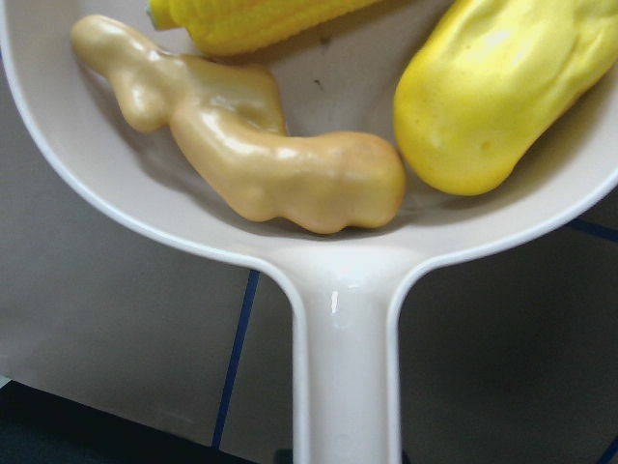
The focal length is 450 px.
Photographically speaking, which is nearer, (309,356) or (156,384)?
(309,356)

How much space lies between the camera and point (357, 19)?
0.18m

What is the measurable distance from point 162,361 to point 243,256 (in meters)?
0.43

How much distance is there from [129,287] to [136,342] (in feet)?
0.23

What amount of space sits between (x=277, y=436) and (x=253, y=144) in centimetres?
45.0

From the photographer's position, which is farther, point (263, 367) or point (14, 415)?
point (14, 415)

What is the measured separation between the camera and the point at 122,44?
160mm

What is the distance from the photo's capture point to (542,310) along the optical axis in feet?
1.34

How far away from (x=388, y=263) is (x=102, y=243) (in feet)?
1.33

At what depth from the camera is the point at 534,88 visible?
14.5 cm

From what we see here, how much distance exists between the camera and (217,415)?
0.53 m

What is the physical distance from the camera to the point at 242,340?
48.2 cm

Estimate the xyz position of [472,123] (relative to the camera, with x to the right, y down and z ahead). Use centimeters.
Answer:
(5.4, -3.7, 15.0)

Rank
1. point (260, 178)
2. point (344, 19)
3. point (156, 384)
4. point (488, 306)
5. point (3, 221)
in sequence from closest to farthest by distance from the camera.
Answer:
point (260, 178), point (344, 19), point (488, 306), point (3, 221), point (156, 384)

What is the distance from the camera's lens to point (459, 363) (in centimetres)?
44.5

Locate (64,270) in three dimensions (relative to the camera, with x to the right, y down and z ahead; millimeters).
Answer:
(-268, 39, 490)

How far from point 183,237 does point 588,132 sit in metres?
0.14

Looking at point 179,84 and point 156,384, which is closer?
point 179,84

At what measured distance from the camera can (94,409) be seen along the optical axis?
56.9 cm

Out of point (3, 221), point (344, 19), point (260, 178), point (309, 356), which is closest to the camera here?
point (309, 356)

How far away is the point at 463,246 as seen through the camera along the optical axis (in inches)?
5.49

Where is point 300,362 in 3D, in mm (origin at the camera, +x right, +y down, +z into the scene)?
(-2, 35, 123)

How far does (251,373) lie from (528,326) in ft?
0.94
